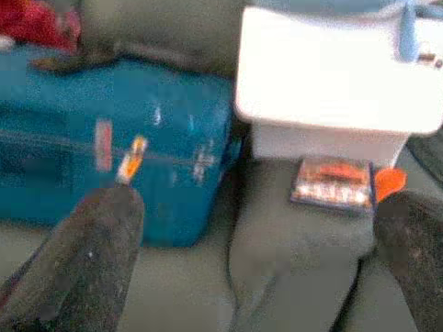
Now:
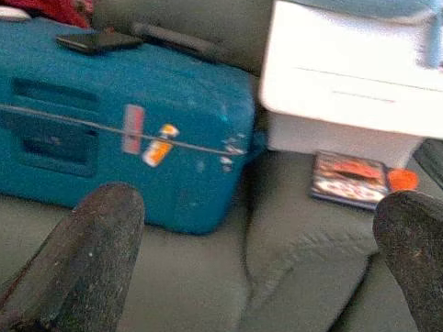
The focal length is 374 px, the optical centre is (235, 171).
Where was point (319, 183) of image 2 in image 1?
[299, 188]
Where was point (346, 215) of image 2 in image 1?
[327, 218]
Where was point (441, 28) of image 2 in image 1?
[414, 21]
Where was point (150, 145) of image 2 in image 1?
[121, 160]
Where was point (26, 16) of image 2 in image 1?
[10, 45]
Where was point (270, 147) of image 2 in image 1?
[255, 154]
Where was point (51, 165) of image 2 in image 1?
[30, 186]
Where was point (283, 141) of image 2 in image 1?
[268, 147]
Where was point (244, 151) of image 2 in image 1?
[215, 160]
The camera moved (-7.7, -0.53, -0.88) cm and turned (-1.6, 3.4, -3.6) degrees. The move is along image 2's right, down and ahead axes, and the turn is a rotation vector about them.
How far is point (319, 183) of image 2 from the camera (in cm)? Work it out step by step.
Match in image 1: (299, 188)
Lens distortion: small
Corrected for the turn = (299, 188) rotated by (1.6, -3.4, 3.6) degrees = (275, 181)
Disparity in x = 275 − 319 = -44 px
Pixels from centre = 275 − 235 = 40 px
Depth = (focal length × move right − pixels from centre × move ahead) / disparity = (374 × (-7.7) − 40 × (-0.88)) / (-44) = (-2879.8 − (-35.2)) / (-44) = -2844.6 / (-44) = 64.6 cm
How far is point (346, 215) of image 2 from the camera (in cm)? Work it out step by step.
Match in image 1: (327, 218)
Lens distortion: small
Corrected for the turn = (327, 218) rotated by (1.6, -3.4, 3.6) degrees = (301, 212)
Disparity in x = 301 − 346 = -45 px
Pixels from centre = 301 − 235 = 66 px
Depth = (focal length × move right − pixels from centre × move ahead) / disparity = (374 × (-7.7) − 66 × (-0.88)) / (-45) = (-2879.8 − (-58.08)) / (-45) = -2821.72 / (-45) = 62.7 cm
